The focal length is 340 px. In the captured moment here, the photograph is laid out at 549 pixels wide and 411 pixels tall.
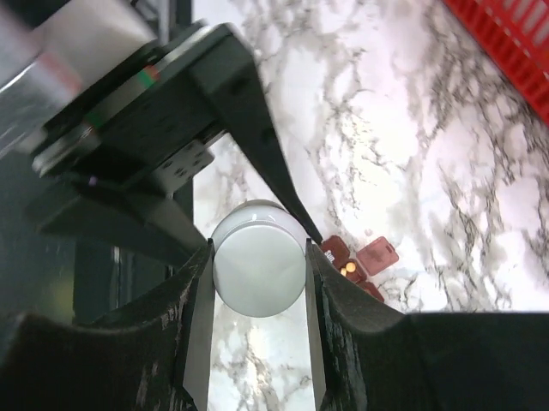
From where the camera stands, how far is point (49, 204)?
0.114 m

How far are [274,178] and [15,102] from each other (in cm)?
10.9

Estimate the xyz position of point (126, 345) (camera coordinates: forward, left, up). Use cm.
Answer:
(5.9, 2.6, -2.4)

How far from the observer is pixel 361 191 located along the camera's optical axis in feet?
1.238

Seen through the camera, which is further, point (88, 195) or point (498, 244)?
point (498, 244)

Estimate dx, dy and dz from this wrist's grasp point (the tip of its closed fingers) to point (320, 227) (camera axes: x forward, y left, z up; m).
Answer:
(0.230, -0.055, -0.003)

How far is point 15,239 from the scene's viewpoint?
45.0 centimetres

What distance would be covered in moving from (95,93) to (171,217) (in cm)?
7.9

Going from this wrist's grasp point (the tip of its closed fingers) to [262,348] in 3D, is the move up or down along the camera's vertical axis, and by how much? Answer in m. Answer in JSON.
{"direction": "down", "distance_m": 0.135}

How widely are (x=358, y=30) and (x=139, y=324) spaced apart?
44.1 cm

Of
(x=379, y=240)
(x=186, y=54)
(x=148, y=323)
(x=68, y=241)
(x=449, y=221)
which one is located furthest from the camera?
(x=68, y=241)

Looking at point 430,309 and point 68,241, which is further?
point 68,241

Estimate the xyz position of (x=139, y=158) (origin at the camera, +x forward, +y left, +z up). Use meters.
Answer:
(0.147, 0.060, 0.021)

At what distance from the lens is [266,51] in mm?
431

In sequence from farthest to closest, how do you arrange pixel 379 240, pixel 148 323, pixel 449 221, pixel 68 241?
1. pixel 68 241
2. pixel 449 221
3. pixel 379 240
4. pixel 148 323

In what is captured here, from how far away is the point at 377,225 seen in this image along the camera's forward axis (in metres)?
0.368

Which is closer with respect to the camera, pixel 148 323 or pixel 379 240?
pixel 148 323

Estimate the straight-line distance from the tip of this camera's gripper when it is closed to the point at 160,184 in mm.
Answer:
74

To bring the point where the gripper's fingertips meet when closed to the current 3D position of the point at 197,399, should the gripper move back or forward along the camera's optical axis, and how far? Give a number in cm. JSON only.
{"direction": "back", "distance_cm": 4.0}

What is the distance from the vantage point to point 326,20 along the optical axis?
0.423 meters

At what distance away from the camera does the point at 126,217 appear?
0.135 metres

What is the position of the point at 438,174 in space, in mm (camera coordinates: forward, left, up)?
(365, -176, 36)

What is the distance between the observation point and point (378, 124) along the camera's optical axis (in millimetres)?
387

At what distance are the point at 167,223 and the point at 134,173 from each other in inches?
1.13

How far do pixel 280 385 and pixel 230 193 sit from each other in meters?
0.222

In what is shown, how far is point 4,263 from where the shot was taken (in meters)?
0.446
